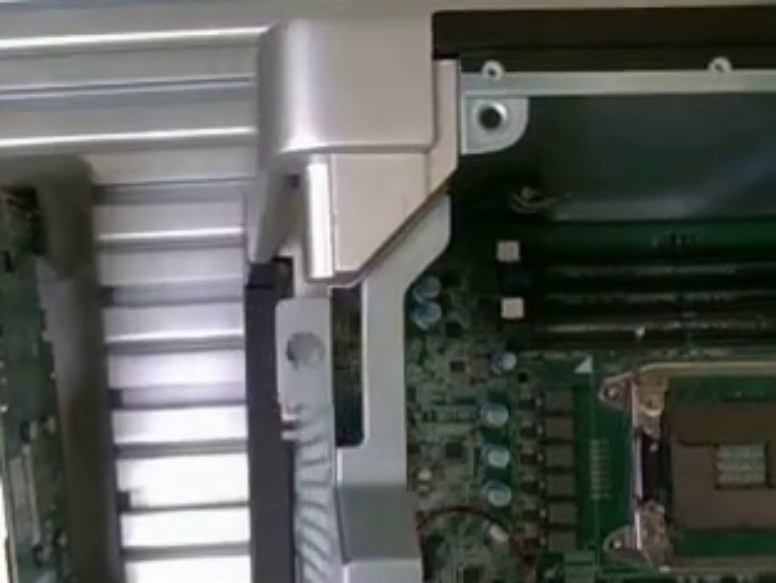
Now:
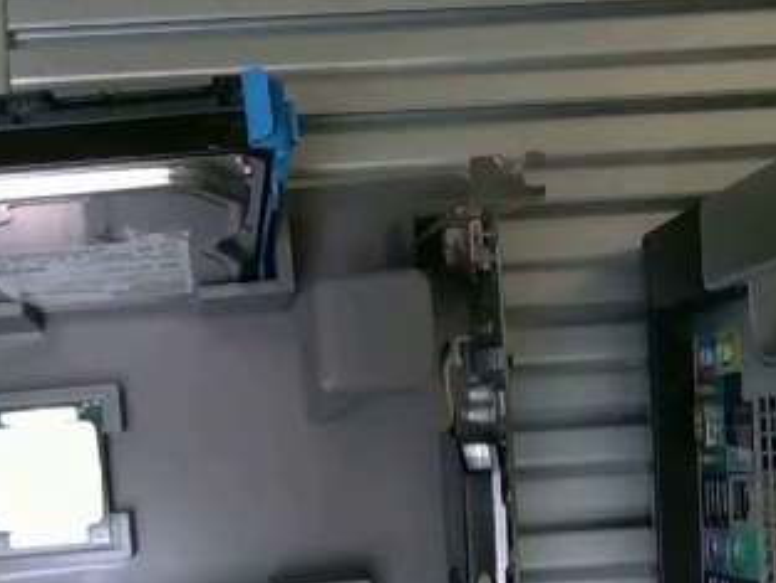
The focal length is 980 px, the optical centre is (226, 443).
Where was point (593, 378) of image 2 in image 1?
[201, 355]
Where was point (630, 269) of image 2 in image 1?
[240, 245]
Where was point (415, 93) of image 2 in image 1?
[28, 70]
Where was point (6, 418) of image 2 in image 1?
out of view
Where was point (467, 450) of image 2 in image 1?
out of view
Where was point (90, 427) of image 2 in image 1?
out of view
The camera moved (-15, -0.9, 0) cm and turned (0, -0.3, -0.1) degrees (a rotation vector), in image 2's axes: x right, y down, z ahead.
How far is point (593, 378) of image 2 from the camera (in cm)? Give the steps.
In image 1: (201, 355)
Lens distortion: small
With the camera's turn undone = (201, 355) rotated by (0, 0.3, 0.1) degrees = (206, 355)
Shift in x = 206 - 593 = -387 px
Pixels from centre = 206 - 226 = -20 px
Depth = (focal length * move right - pixels from centre * move ahead) / shift = (980 * (-15) - (-20) * 0) / (-387) = (-14700 - 0) / (-387) = -14700 / (-387) = 38.0 cm
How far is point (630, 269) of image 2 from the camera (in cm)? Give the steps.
In image 1: (240, 245)
Lens distortion: small
With the camera's turn undone = (240, 245) rotated by (0, 0.3, 0.1) degrees = (245, 245)
Shift in x = 245 - 630 = -385 px
Pixels from centre = 245 - 226 = 19 px
Depth = (focal length * move right - pixels from centre * move ahead) / shift = (980 * (-15) - 19 * 0) / (-385) = (-14700 - 0) / (-385) = -14700 / (-385) = 38.2 cm
